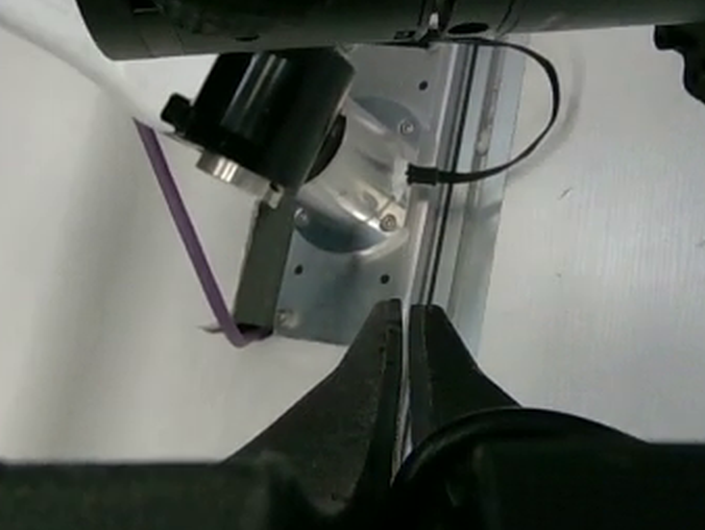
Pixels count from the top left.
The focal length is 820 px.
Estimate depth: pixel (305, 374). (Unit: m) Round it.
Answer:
0.48 meters
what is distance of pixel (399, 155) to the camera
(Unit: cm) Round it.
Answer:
46 centimeters
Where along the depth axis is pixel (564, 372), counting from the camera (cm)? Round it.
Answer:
41 centimeters
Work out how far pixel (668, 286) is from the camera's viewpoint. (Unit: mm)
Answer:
397 millimeters
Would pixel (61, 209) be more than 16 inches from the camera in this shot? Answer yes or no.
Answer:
yes
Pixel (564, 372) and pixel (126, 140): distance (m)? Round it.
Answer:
0.36 meters
